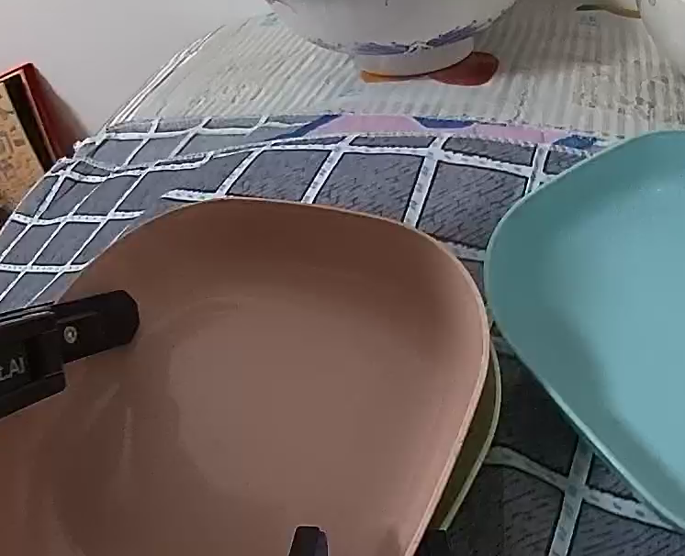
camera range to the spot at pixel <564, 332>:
164 mm
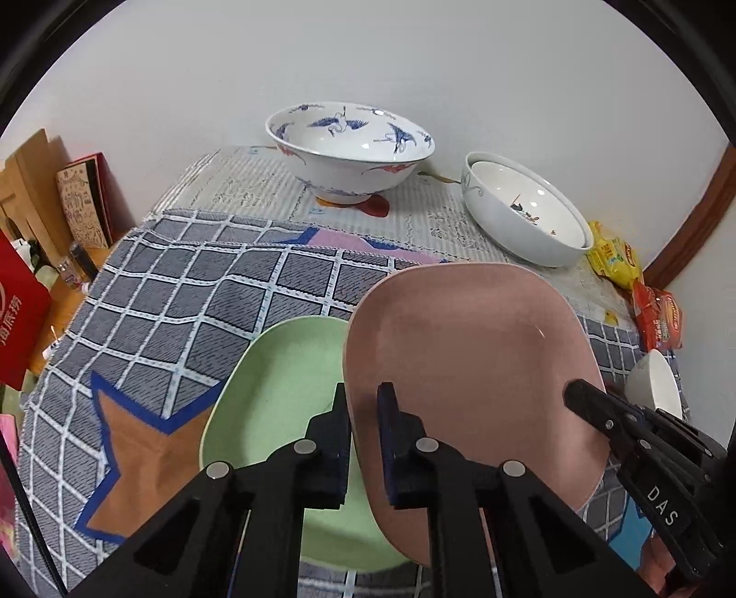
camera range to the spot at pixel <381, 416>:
96 mm
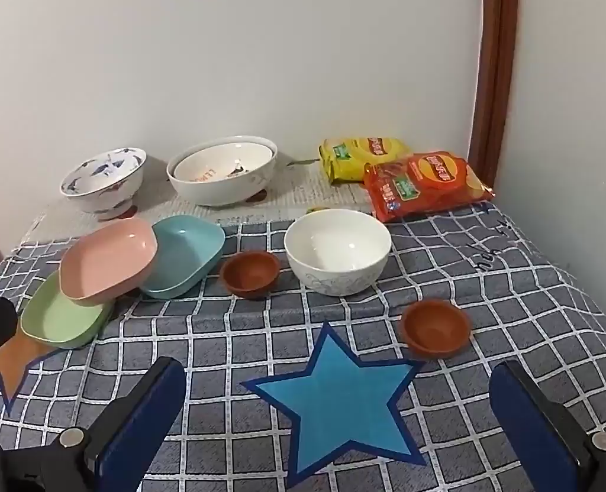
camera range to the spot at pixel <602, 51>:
343 mm
